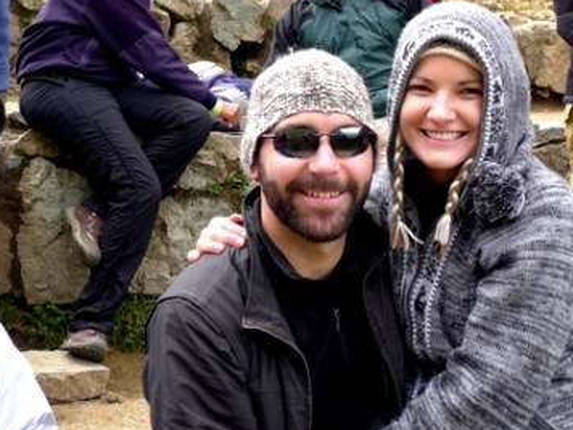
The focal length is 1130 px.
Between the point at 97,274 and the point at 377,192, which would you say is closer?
the point at 377,192

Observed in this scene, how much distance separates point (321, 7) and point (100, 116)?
1152 mm

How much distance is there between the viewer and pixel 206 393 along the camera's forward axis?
2.14m

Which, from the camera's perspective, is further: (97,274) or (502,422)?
(97,274)

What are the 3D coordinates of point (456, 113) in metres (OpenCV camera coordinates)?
(0.35, -0.21, 2.34)

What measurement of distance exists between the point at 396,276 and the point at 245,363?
429 millimetres

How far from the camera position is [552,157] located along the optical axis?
5920 millimetres

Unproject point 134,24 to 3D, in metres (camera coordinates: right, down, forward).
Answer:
(-0.60, -0.76, 4.53)

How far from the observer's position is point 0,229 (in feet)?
16.7

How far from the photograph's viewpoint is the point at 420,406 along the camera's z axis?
88.6 inches

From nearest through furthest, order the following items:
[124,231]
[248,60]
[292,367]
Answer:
[292,367] < [124,231] < [248,60]

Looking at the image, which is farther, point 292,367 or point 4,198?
point 4,198

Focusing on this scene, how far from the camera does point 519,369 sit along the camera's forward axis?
221 centimetres

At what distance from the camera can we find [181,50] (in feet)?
20.9

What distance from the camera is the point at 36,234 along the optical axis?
5.07m

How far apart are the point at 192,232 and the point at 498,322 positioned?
3206 millimetres

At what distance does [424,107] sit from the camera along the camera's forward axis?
93.1 inches

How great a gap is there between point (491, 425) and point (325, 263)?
462mm

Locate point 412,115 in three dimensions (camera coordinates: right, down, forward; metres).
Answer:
(0.27, -0.21, 2.37)

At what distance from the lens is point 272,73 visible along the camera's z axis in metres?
2.36

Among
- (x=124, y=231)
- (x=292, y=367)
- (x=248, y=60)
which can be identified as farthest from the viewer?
(x=248, y=60)

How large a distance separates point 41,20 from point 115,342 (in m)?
1.48

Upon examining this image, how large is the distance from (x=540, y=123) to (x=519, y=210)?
12.8 ft
